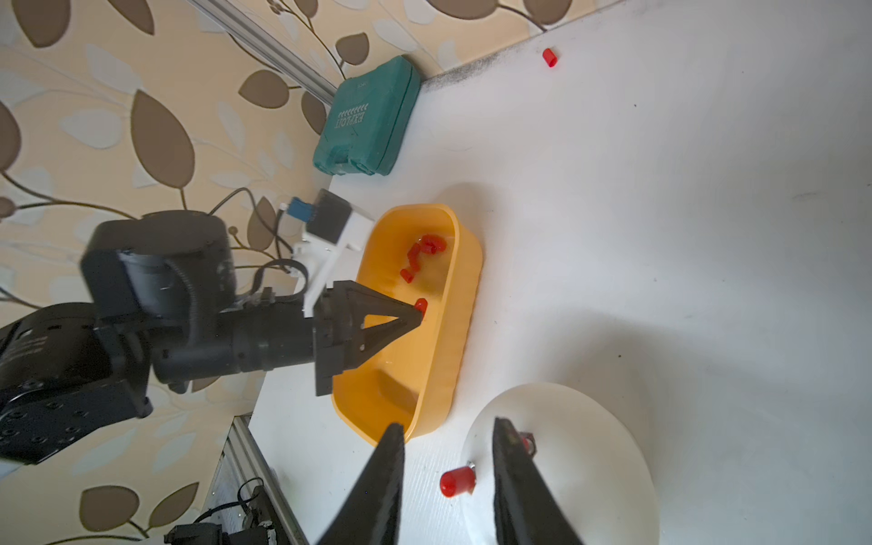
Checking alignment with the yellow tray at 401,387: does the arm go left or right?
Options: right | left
left
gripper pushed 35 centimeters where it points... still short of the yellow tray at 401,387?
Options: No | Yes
No
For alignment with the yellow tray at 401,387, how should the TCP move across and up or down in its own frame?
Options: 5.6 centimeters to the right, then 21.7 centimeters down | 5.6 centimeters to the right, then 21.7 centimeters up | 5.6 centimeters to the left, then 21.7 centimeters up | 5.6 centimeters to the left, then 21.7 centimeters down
5.6 centimeters to the left, then 21.7 centimeters down
